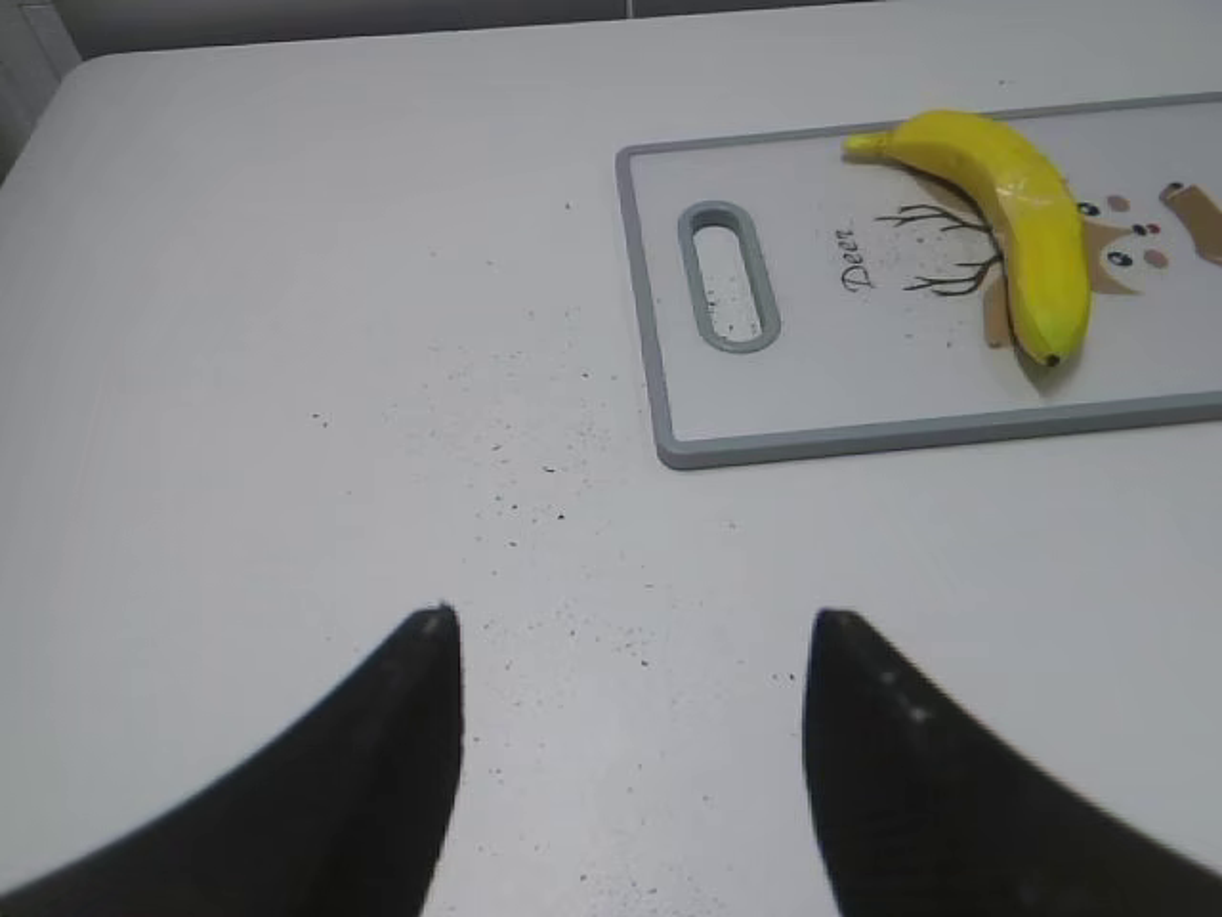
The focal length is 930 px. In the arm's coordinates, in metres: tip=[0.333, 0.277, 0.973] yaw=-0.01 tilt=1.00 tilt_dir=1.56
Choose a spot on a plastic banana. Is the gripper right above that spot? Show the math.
Plastic banana: pixel (1016, 213)
Going straight down, the gripper lands: below the image
Gap right in the image ≈ 0.188 m
Gap up in the image ≈ 0.311 m
Image right, in the arm's axes = (cos(yaw), sin(yaw)) = (cos(-0.01), sin(-0.01)) = (1.000, -0.010)
Image up, in the arm's axes = (-sin(yaw), cos(yaw)) = (0.010, 1.000)
Move = gap right × image right + gap up × image up = 0.188 × (1.000, -0.010) + 0.311 × (0.010, 1.000) = (0.191, 0.309) m
Target = tip + move = (0.333, 0.277) + (0.191, 0.309) = (0.524, 0.586) m
Distance to move = √(0.191² + 0.309²) = 0.363 m
Lined up (within 0.02 m)? 0.363 ≥ 0.02, so no
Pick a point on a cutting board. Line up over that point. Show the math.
Cutting board: pixel (764, 411)
Going straight down, the gripper lands: below the image
Gap right in the image ≈ 0.065 m
Gap up in the image ≈ 0.215 m
Image right, in the arm's axes = (cos(yaw), sin(yaw)) = (cos(-0.01), sin(-0.01)) = (1.000, -0.010)
Image up, in the arm's axes = (-sin(yaw), cos(yaw)) = (0.010, 1.000)
Move = gap right × image right + gap up × image up = 0.065 × (1.000, -0.010) + 0.215 × (0.010, 1.000) = (0.067, 0.214) m
Target = tip + move = (0.333, 0.277) + (0.067, 0.214) = (0.400, 0.491) m
Distance to move = √(0.067² + 0.214²) = 0.224 m
Lined up before moving (within 0.02 m)? 0.224 ≥ 0.02, so no
